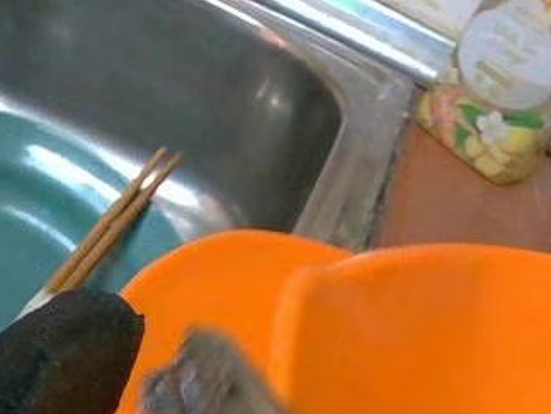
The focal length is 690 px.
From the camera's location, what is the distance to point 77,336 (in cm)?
8.3

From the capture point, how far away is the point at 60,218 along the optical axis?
0.37m

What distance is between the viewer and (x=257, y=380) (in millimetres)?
116

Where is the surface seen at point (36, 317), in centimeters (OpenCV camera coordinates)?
(-2.9, 1.4, 8.5)

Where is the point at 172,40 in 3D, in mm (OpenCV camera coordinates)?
(-69, -112, 473)

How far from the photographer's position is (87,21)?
48.2cm

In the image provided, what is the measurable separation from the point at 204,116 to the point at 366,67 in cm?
11.5

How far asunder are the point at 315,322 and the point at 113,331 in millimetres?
58

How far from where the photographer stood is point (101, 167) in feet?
1.27

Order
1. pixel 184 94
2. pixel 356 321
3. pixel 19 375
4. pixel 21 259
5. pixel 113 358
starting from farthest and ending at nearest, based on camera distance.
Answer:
1. pixel 184 94
2. pixel 21 259
3. pixel 356 321
4. pixel 113 358
5. pixel 19 375

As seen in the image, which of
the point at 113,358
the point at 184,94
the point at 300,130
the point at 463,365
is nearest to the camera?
the point at 113,358

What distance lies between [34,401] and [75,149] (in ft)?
1.09

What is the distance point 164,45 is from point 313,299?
1.200 ft

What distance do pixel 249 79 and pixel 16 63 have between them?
169mm

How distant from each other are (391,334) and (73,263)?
8.41 inches

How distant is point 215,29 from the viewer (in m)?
0.46

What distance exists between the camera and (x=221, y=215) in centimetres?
45.7

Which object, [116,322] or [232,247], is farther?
[232,247]

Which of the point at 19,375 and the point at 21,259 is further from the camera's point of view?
the point at 21,259

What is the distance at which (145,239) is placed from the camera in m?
0.37

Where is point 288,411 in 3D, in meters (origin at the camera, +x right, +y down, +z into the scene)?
(0.002, 0.035, 0.117)

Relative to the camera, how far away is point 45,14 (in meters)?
0.48

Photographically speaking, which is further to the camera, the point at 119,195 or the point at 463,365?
the point at 119,195
